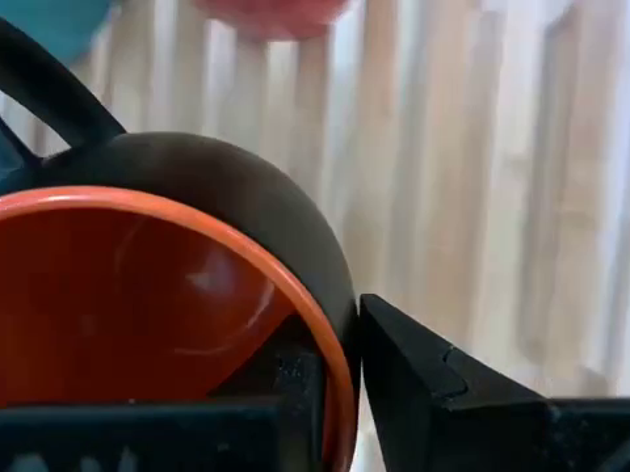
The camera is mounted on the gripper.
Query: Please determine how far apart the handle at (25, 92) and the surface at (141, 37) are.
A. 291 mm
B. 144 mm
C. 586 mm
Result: B. 144 mm
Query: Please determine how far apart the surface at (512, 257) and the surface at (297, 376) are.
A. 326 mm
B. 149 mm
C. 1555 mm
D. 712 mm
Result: B. 149 mm
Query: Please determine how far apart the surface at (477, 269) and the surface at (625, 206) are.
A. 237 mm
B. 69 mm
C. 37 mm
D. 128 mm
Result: B. 69 mm
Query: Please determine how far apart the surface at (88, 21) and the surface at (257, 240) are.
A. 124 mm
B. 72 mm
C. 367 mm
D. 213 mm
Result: D. 213 mm
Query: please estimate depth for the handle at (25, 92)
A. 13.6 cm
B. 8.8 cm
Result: B. 8.8 cm
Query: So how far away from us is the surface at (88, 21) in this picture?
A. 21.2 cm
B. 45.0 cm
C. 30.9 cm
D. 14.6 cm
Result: A. 21.2 cm
